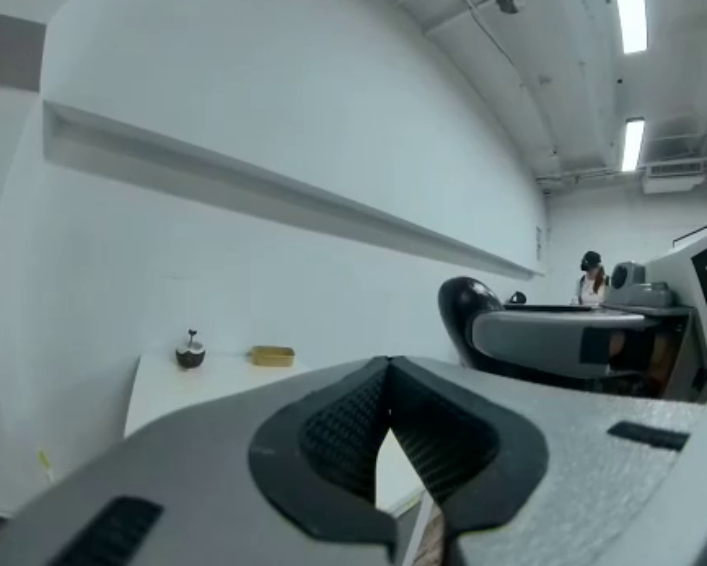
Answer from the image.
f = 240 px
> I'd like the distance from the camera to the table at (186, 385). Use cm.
~68.6 cm
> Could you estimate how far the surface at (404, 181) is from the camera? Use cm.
~130.4 cm
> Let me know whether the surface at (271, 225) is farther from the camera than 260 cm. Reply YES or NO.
NO
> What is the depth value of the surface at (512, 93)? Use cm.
~176.8 cm
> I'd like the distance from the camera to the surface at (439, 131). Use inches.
~58.1 in
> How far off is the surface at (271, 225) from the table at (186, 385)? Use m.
~0.684 m
